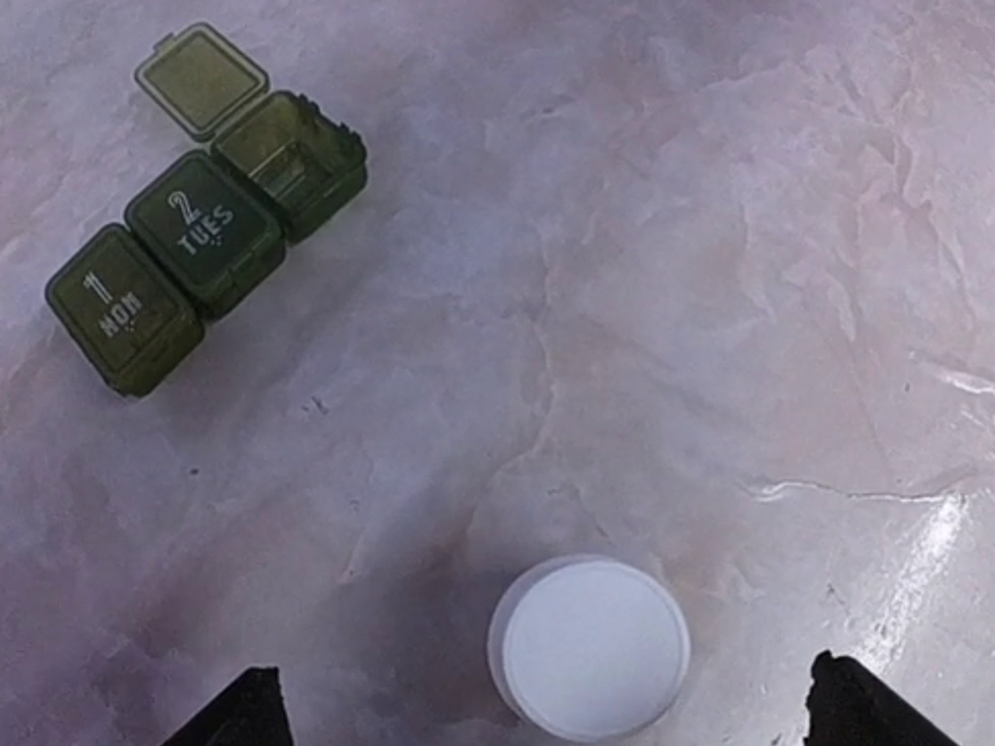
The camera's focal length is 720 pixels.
The distance separating the white-capped pill bottle at pixel (588, 649) from the fingertips is 10 millimetres.
